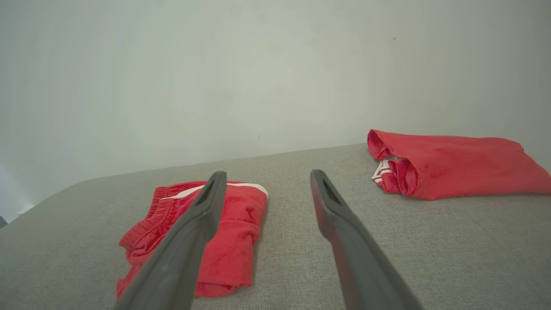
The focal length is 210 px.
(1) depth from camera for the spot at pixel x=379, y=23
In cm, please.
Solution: Around 49.9 centimeters
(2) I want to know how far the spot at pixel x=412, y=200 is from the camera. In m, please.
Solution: Around 0.273 meters
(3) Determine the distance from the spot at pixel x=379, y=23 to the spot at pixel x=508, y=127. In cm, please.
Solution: Around 46.8 centimeters
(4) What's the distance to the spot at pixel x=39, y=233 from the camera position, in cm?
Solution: Around 36.0 centimeters
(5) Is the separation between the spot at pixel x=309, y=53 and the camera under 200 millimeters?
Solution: Nope
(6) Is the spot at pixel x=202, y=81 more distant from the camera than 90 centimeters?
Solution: Nope
